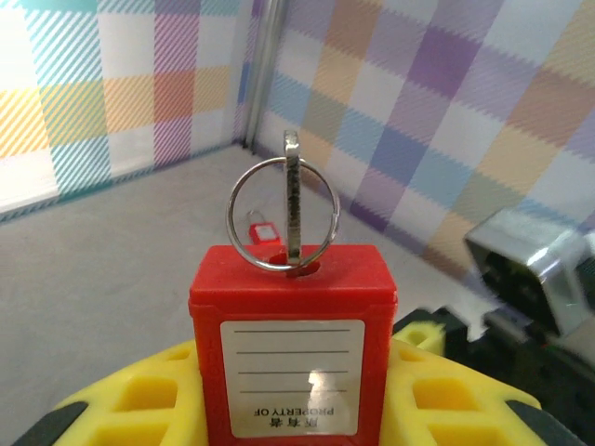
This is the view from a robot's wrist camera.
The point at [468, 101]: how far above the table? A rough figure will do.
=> About 10 inches
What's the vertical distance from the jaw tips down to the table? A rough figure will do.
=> About 12 inches
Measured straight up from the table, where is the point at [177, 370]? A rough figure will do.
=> About 13 inches
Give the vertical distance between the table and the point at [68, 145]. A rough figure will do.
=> About 3 inches
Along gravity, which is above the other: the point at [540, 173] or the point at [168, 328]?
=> The point at [540, 173]
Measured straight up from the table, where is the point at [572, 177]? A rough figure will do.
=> About 9 inches
